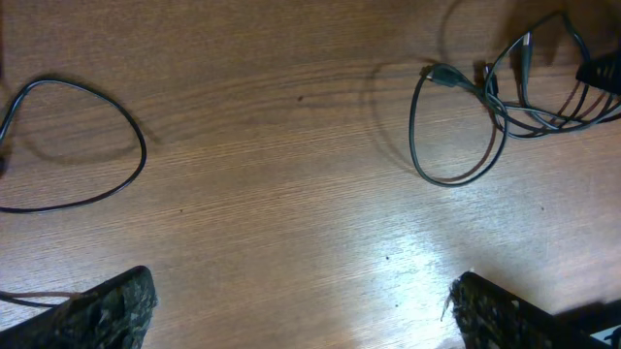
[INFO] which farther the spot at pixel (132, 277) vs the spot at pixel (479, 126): The spot at pixel (479, 126).
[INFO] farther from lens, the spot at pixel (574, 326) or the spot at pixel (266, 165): The spot at pixel (574, 326).
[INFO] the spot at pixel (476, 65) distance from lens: 0.295m.
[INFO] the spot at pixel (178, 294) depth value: 0.285m.
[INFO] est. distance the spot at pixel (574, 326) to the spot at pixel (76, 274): 0.583m.
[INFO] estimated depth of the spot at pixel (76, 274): 0.261m.
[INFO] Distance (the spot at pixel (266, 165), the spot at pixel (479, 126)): 0.214m.
